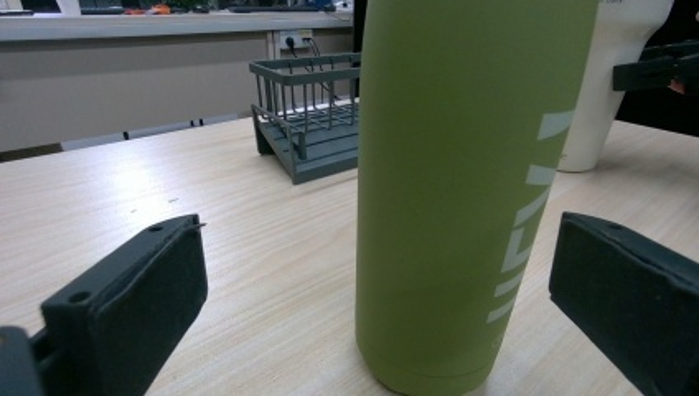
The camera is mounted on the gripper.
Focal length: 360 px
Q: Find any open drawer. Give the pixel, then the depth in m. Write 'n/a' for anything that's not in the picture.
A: n/a
Q: Find a bottle. Give the pixel, then the depth in m. Write 'n/a' for anything that's not in the picture.
A: 467,190, 0.105 metres
